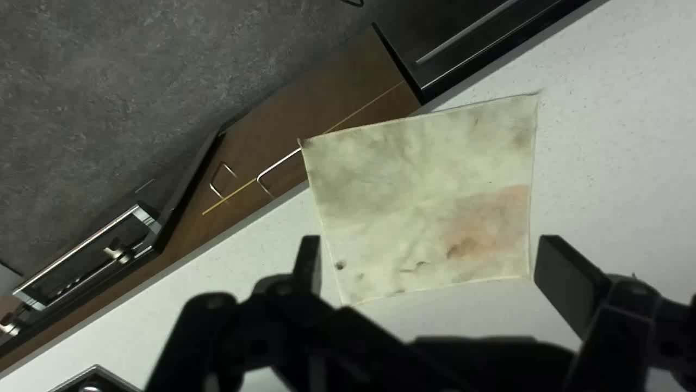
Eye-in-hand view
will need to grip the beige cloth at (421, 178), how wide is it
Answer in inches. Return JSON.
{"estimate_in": 11.4}
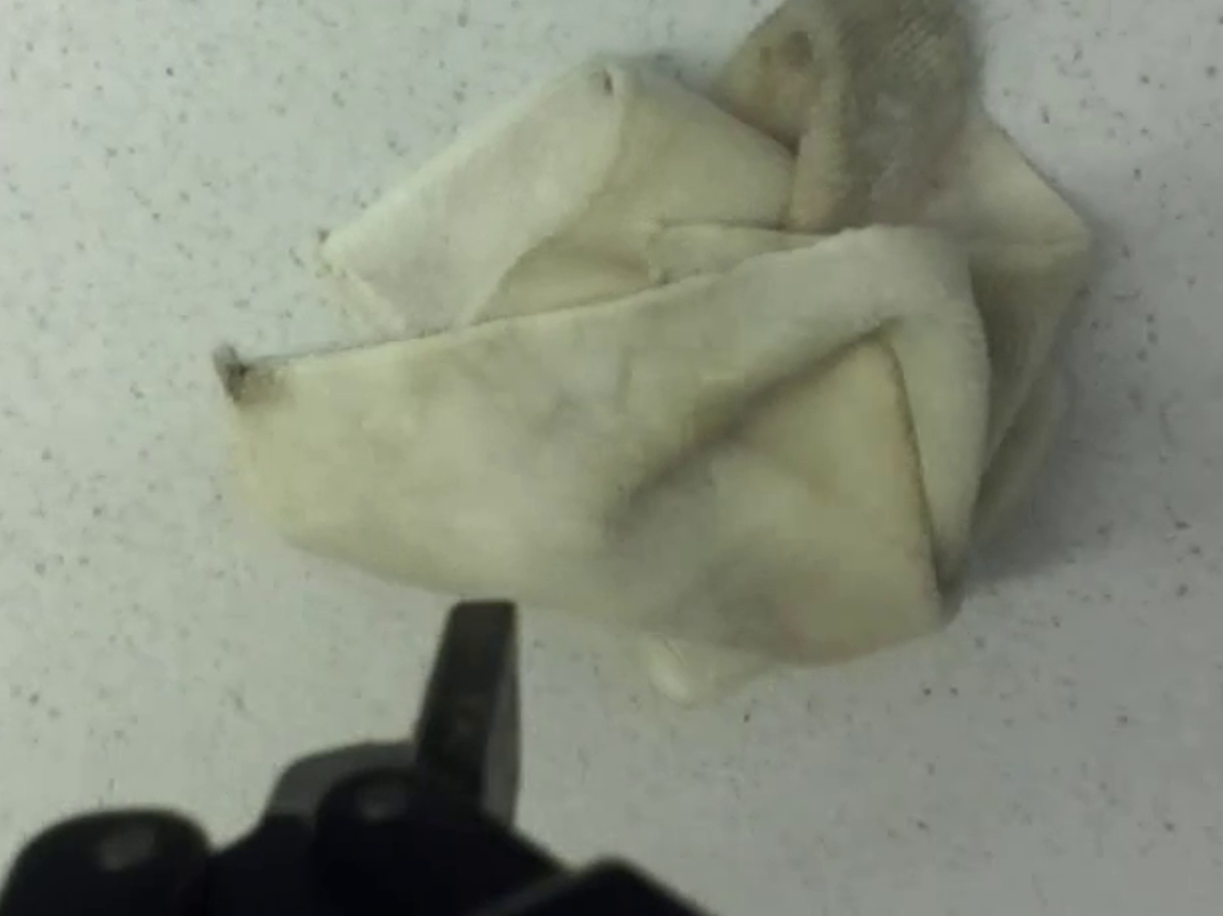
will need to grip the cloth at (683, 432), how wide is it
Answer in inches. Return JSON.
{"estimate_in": 7.6}
